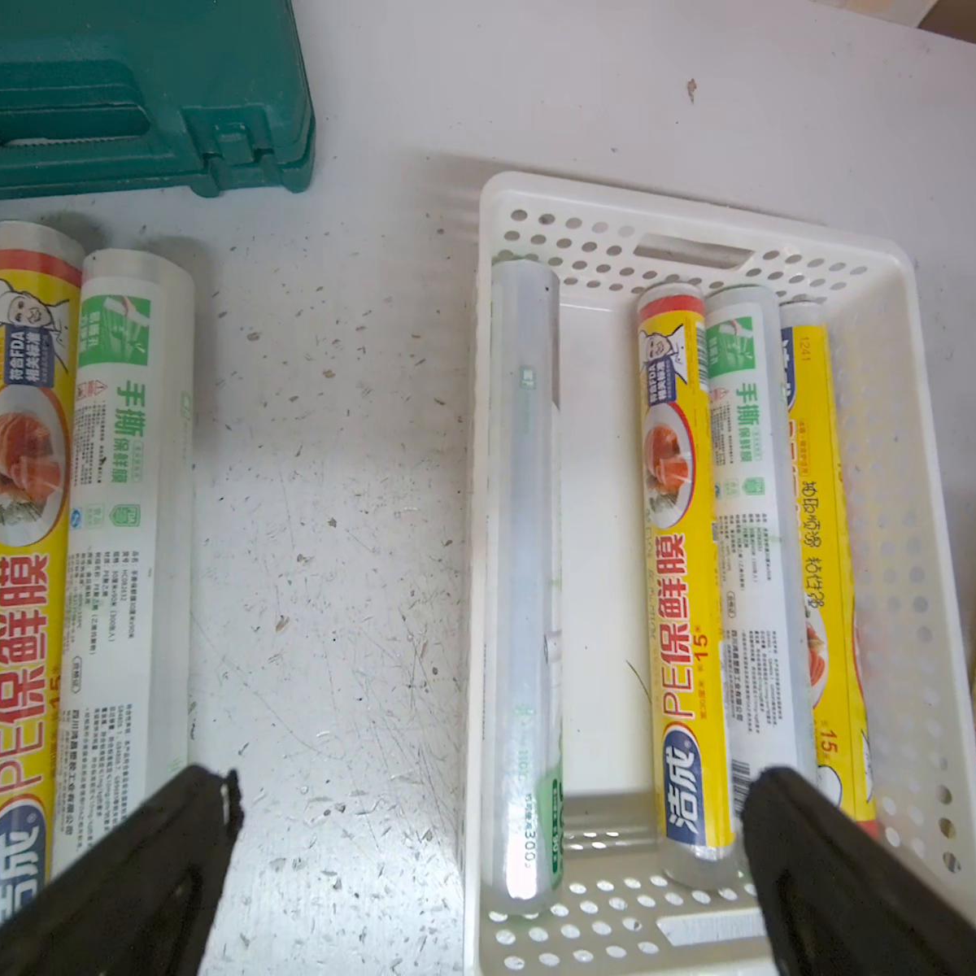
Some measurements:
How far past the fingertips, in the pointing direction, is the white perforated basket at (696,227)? I'd say 25.3 cm.
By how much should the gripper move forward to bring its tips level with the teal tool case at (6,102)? Still 25.7 cm.
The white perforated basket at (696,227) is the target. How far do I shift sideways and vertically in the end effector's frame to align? Move 11.0 cm to the right and 7.3 cm up.
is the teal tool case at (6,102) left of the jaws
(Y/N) Y
